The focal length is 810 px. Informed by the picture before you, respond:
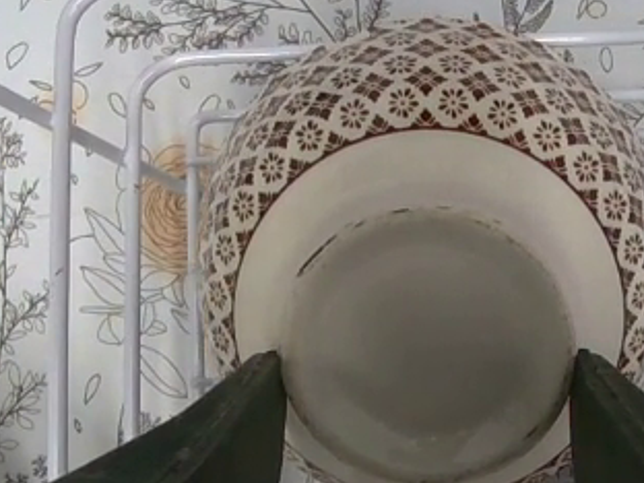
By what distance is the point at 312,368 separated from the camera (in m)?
0.146

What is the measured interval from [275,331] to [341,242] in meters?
0.023

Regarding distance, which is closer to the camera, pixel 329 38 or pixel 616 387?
pixel 616 387

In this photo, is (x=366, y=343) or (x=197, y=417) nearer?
(x=197, y=417)

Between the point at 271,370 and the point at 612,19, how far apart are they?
170 millimetres

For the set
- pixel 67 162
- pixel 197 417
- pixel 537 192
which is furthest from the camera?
pixel 67 162

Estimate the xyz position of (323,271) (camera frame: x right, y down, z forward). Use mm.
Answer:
(0, 5, 142)

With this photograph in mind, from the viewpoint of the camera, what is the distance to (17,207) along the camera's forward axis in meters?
0.258

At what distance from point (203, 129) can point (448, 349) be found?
0.136 metres

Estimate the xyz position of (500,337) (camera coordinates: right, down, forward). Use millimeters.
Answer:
(32, 17, 142)

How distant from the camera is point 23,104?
0.166 m

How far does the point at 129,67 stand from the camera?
0.855 feet

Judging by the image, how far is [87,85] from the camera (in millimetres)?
261

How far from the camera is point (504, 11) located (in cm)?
24.7

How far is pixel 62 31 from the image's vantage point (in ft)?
0.581

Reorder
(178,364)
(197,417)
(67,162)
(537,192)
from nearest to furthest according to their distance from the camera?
(197,417) < (537,192) < (67,162) < (178,364)

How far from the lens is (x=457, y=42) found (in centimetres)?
16.2

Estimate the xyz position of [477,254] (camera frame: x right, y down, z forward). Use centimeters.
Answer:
(2.7, 0.2, 13.9)

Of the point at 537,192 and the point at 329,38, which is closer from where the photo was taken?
the point at 537,192

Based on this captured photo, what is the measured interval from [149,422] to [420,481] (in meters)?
0.115

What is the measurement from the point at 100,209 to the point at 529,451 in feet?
0.517

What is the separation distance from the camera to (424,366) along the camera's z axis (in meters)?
0.144

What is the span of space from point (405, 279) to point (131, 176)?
86mm
